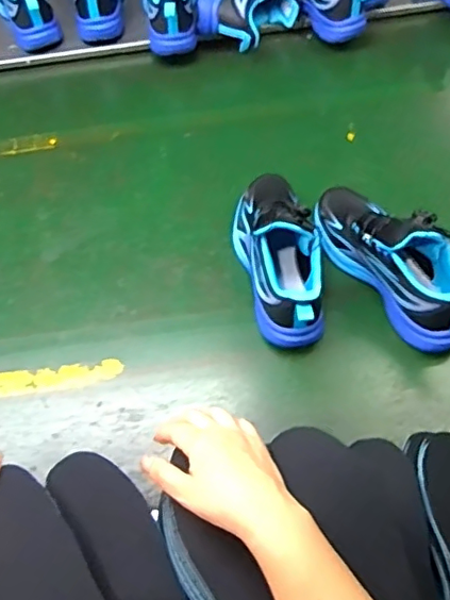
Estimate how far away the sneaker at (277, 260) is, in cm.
73.8
